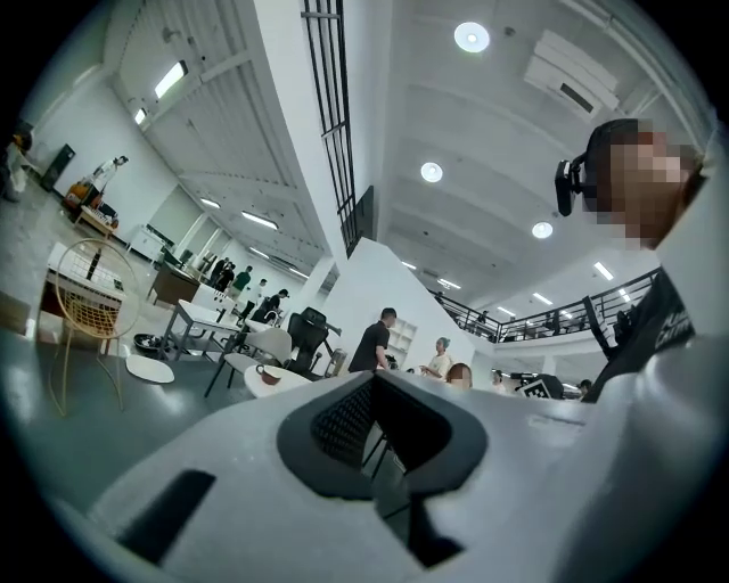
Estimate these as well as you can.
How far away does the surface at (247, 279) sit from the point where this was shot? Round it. Close to 193 inches.
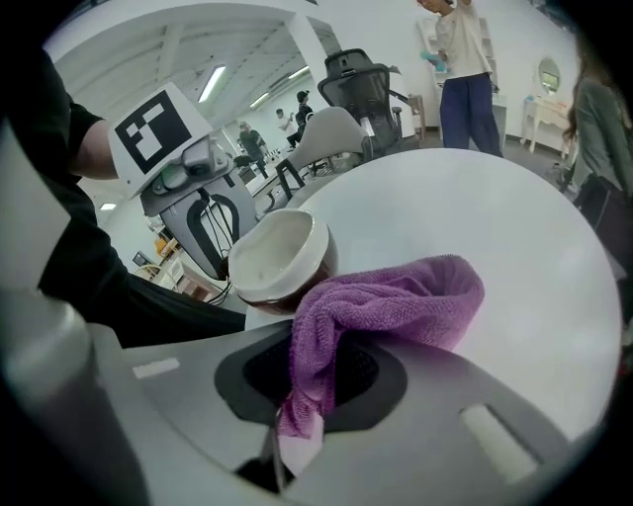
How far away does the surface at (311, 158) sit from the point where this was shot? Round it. Close to 33 inches.
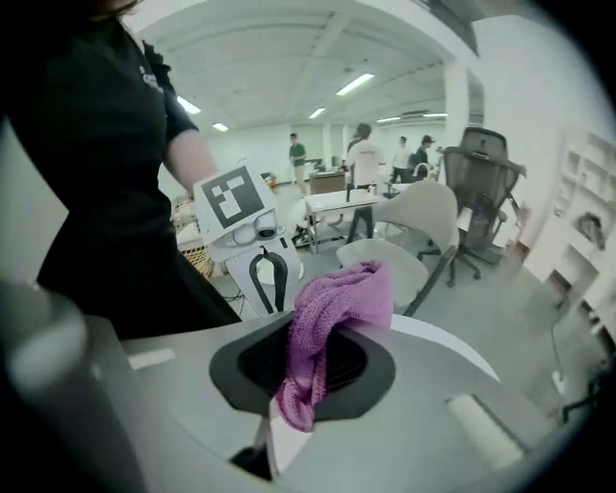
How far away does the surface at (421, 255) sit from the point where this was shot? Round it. Close to 48 inches.
